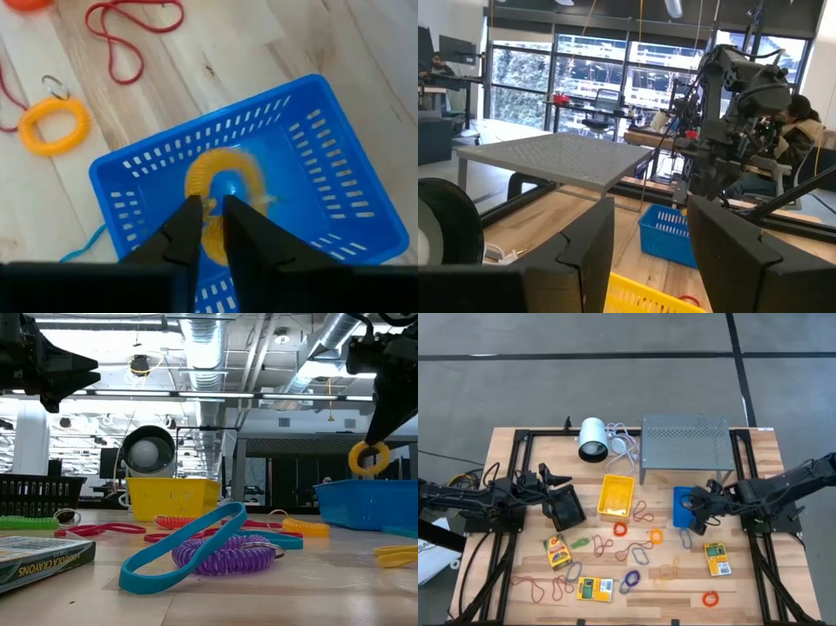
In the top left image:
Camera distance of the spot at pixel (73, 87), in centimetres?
22.6 centimetres
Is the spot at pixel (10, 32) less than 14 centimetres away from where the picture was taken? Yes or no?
no
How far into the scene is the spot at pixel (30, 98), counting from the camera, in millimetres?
221 millimetres
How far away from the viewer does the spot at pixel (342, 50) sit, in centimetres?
24.9 centimetres
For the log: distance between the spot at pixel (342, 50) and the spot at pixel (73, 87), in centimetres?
22.8 centimetres
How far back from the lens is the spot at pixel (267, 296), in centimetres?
6.4 centimetres
